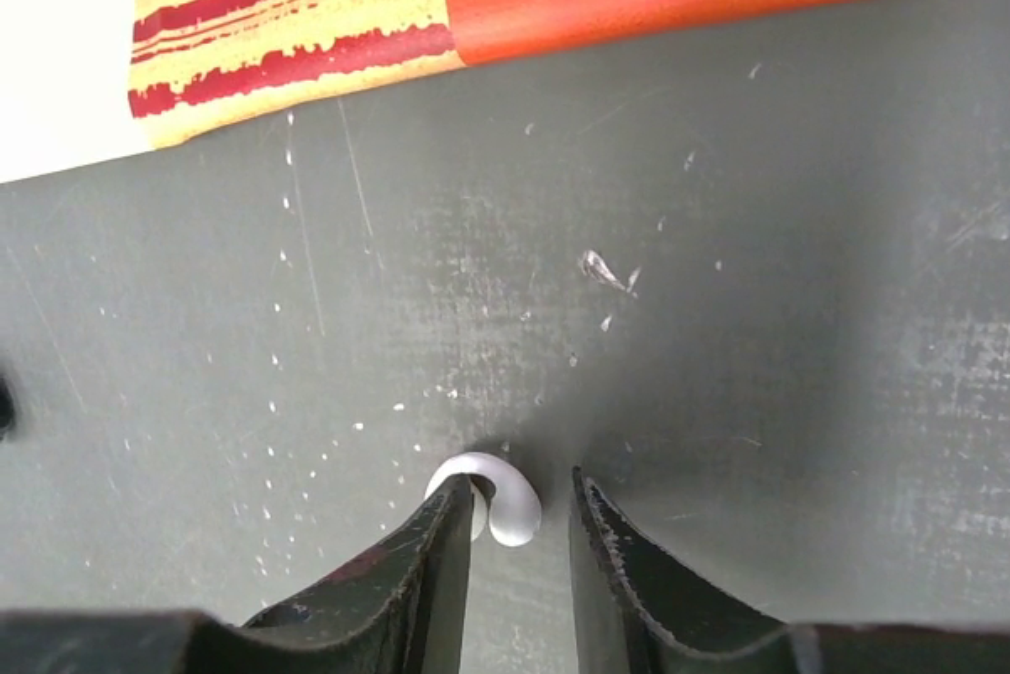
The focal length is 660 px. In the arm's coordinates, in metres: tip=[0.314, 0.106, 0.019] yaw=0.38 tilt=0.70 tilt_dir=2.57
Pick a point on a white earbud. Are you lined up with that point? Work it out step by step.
White earbud: at (513, 511)
Spot straight below the gripper: (532, 478)
Gap right in the image ≈ -0.003 m
Gap up in the image ≈ -0.008 m
Image right, in the arm's axes = (cos(yaw), sin(yaw)) = (cos(0.38), sin(0.38)) = (0.929, 0.371)
Image up, in the arm's axes = (-sin(yaw), cos(yaw)) = (-0.371, 0.929)
Move = gap right × image right + gap up × image up = -0.003 × (0.929, 0.371) + (-0.008) × (-0.371, 0.929) = (0.000, -0.009) m
New position = tip + move = (0.314, 0.106) + (0.000, -0.009) = (0.314, 0.097) m
Distance to move = √(0.000² + (-0.009)²) = 0.009 m
Lined up (within 0.02 m)? 0.009 < 0.02, so yes
